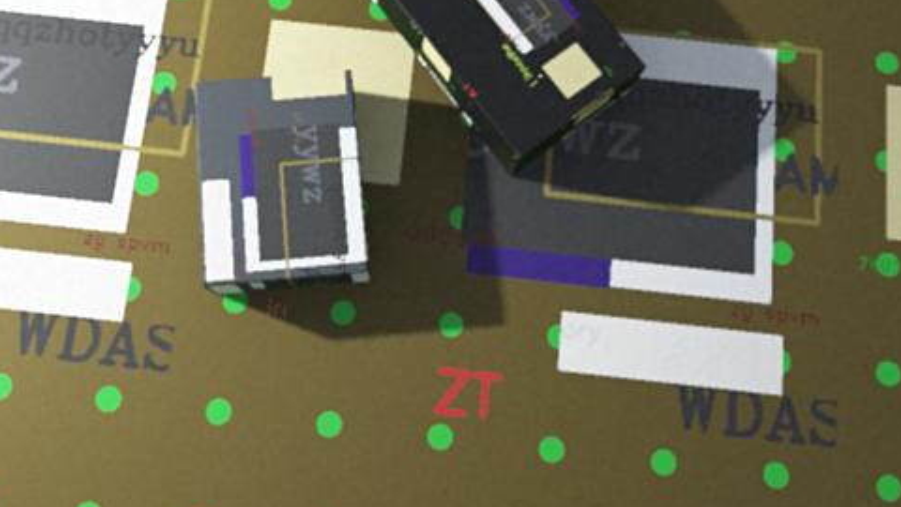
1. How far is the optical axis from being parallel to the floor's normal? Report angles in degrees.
9 degrees
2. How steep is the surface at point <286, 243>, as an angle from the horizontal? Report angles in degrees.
0 degrees
